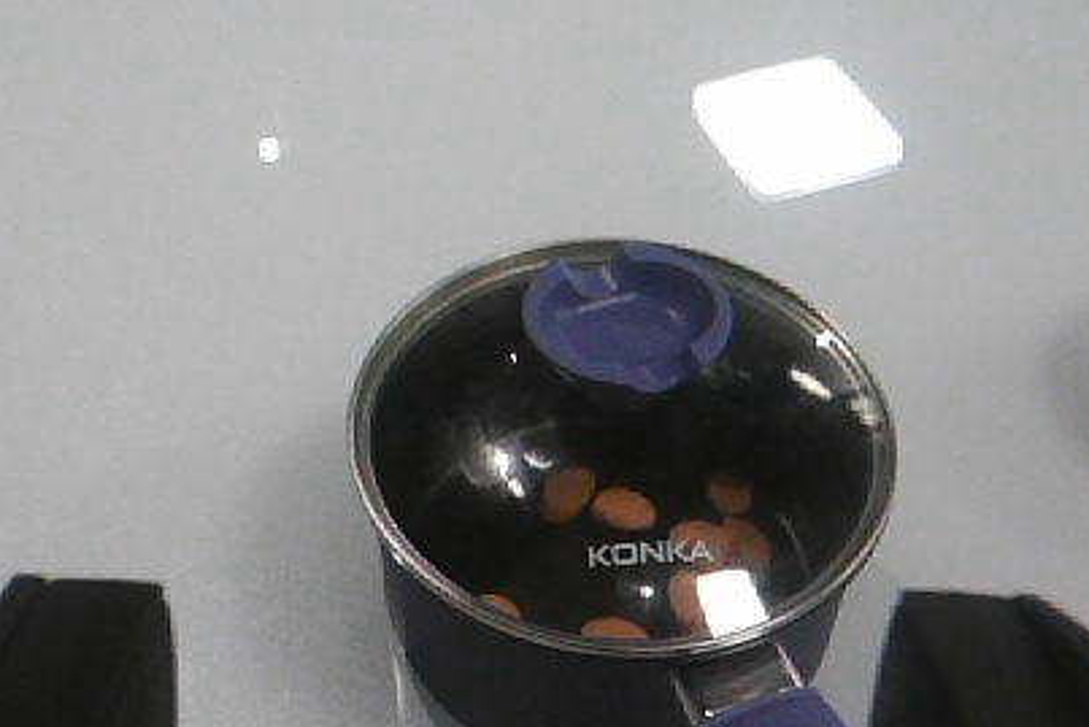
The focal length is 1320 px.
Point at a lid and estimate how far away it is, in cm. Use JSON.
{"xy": [712, 509], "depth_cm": 49.1}
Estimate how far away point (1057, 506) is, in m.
0.507
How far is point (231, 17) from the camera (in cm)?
73.4
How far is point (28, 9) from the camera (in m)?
0.735
